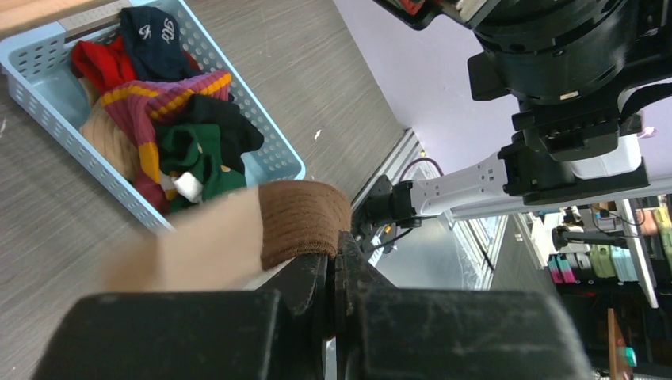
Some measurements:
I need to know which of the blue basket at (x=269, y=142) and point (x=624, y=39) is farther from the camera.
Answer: It would be the blue basket at (x=269, y=142).
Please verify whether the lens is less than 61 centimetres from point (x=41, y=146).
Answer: yes
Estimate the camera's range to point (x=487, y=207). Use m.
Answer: That's 0.953 metres.
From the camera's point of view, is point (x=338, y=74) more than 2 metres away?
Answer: no
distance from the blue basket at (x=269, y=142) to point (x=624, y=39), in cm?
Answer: I get 42.9 centimetres.
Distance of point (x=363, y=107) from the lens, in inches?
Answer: Somewhere near 31.4 inches.
